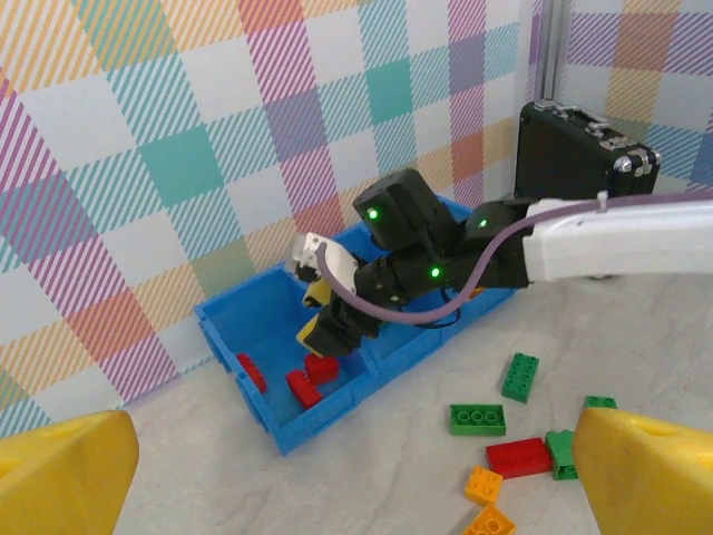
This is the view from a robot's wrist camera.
1. What's the depth of pixel (198, 259) in this frame? Reply in plain English.
64.7cm from the camera.
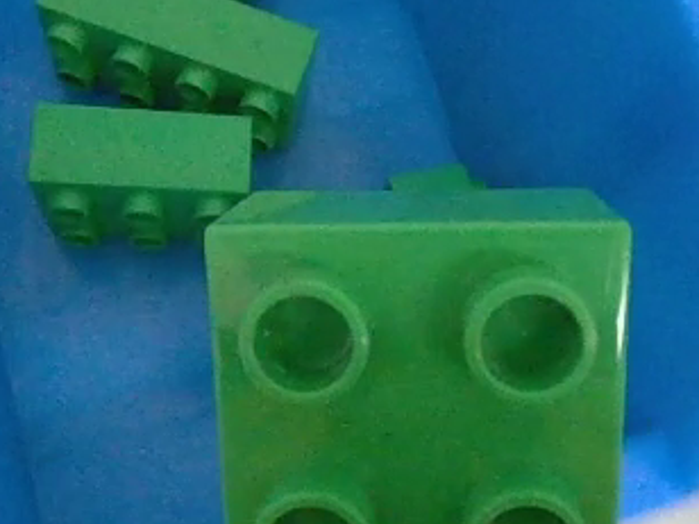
2. What's the depth of pixel (645, 472) in this frame? Reply in plain English.
17.1cm from the camera.
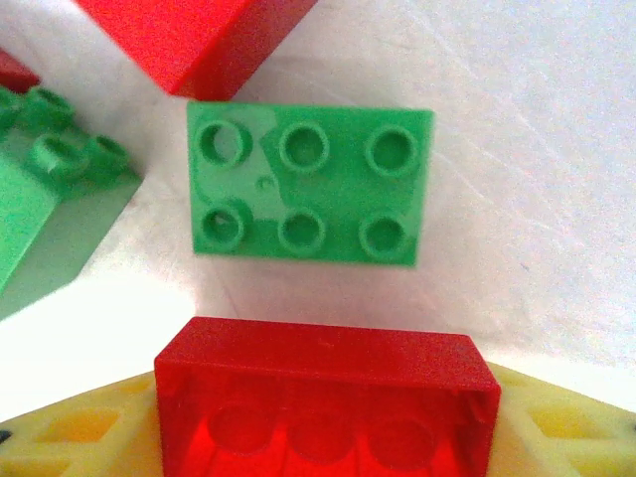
3. What's the depth of pixel (266, 118) in this frame? Reply in plain English.
7.4cm from the camera.
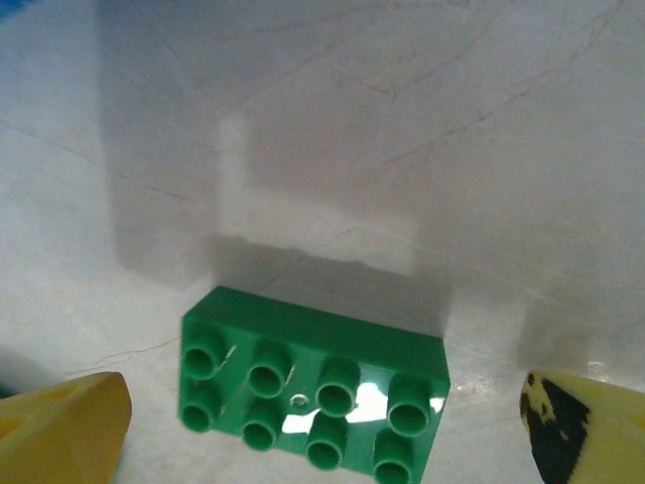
4. What's the depth of pixel (90, 234) in this frame? Reply in plain English.
11.5cm from the camera.
